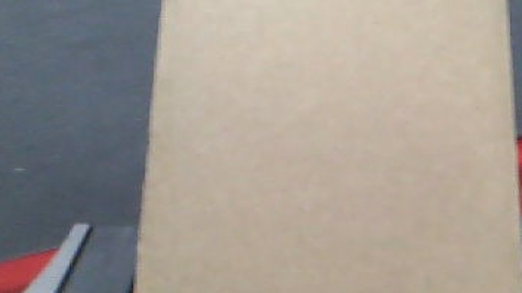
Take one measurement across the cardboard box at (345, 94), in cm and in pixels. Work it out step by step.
Physical size ≈ 4.4 cm
Edges: (153, 94), (513, 94)
Size in the image = 513 − 153 = 360 px
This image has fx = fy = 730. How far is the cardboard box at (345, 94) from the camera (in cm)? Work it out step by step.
Distance from the camera = focal length × physical size / size in the image = 730 × 4.4 / 360 = 8.9 cm
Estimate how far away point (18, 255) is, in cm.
53.2
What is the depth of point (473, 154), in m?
0.085
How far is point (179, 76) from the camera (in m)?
0.090
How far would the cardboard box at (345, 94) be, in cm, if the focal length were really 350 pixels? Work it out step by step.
Distance from the camera = focal length × physical size / size in the image = 350 × 4.4 / 360 = 4.3 cm
